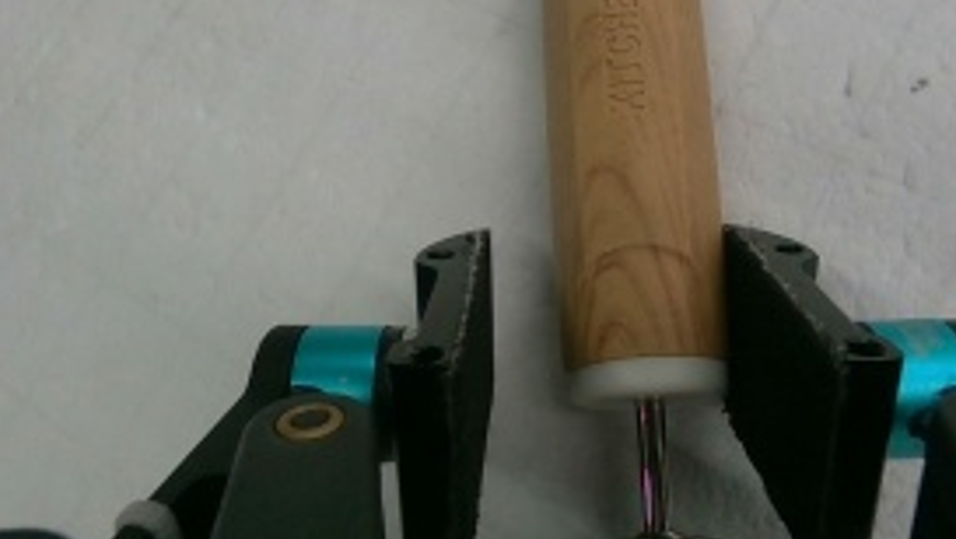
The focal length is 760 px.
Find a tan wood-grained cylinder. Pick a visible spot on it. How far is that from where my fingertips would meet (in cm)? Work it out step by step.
Where the fingertips would meet: at (588, 309), depth ≈ 11.2 cm
Tan wood-grained cylinder: at (635, 173), depth ≈ 8.6 cm
Ahead = object depth - fingertip depth = 8.6 - 11.2 = -2.6 cm
Right of the fingertips ≈ 0.3 cm
Down from the fingertips ≈ -1.7 cm
Straight-line distance = √(ahead² + right² + down²) = √((-2.6)² + 0.3² + (-1.7)²) = 3.1 cm
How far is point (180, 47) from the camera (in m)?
0.138
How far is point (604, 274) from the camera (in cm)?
8.5
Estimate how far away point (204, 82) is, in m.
0.135
